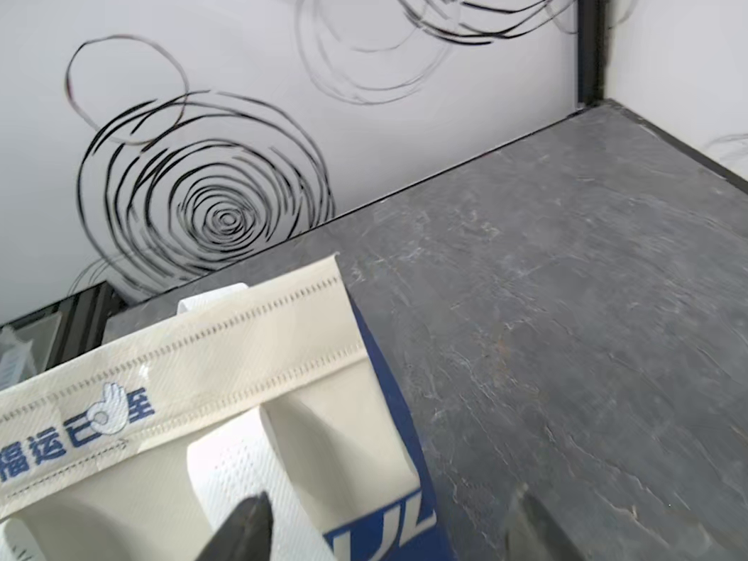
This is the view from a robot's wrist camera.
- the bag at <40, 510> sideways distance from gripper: 0.12 m left.
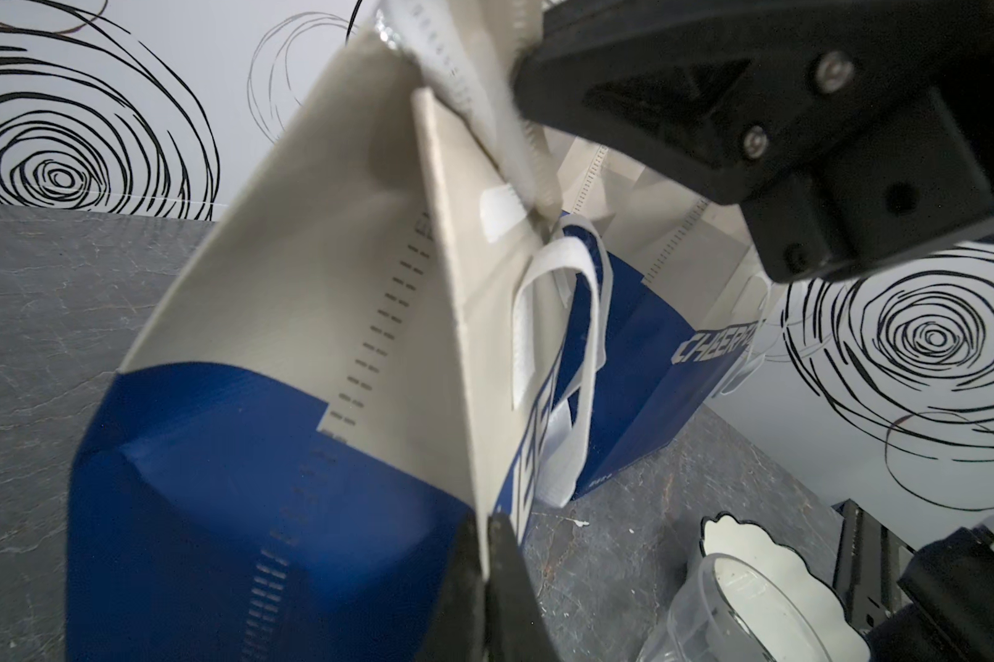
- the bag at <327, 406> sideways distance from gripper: 0.04 m left.
